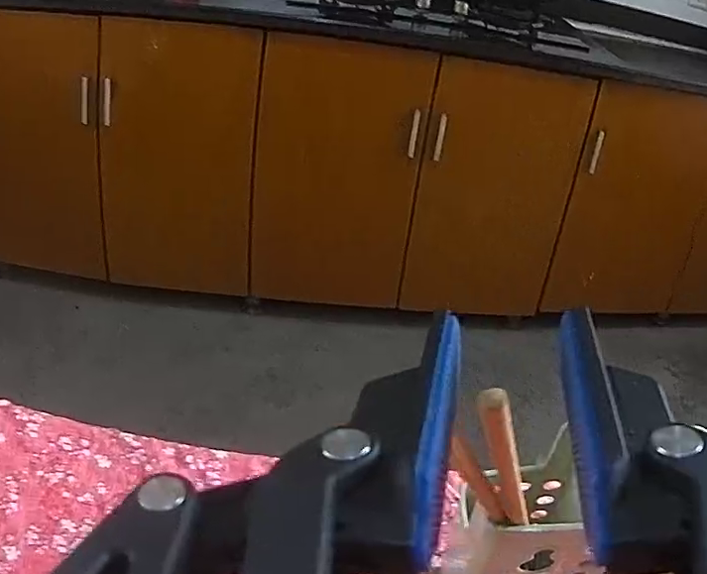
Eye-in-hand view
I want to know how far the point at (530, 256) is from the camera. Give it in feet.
5 ft
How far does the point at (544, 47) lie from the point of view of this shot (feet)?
4 ft
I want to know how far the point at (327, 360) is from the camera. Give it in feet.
5 ft
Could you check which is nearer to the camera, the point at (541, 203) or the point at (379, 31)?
the point at (379, 31)
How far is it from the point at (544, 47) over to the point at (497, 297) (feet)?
2 ft
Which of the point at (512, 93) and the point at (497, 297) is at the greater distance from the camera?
the point at (497, 297)
